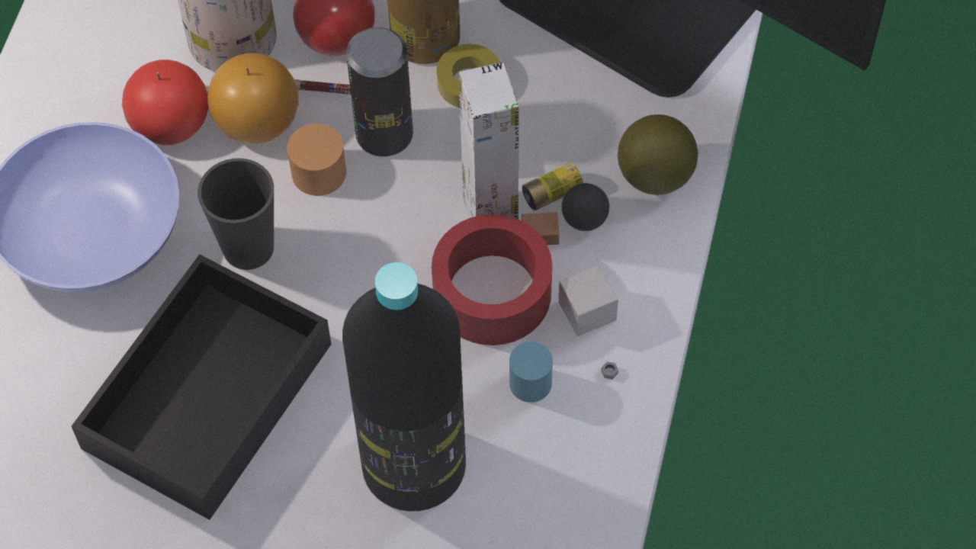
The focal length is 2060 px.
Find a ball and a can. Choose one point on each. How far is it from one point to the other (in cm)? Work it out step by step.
Ball: at (657, 154), depth ~ 180.6 cm
Can: at (380, 91), depth ~ 179.1 cm
Offset across the image ~ 24.9 cm
Depth offset = 180.6 - 179.1 = 1.5 cm
Straight-line distance = sqrt(offset across the image**2 + depth offset**2) = sqrt(24.9**2 + 1.5**2) = 24.9 cm
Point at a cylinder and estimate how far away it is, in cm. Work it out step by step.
Location: (316, 159)
Opposite edges: (311, 123), (322, 194)
Apparent span = sqrt((322 - 311)**2 + (194 - 123)**2) = 72 px
Physical span ~ 6.4 cm
Depth = focal length * physical span / apparent span = 2060 * 6.4 / 72 = 183.1 cm
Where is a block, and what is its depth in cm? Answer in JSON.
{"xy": [544, 226], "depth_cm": 182.8}
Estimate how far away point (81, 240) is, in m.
1.841
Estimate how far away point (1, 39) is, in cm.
306.2
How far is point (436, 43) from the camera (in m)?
1.908
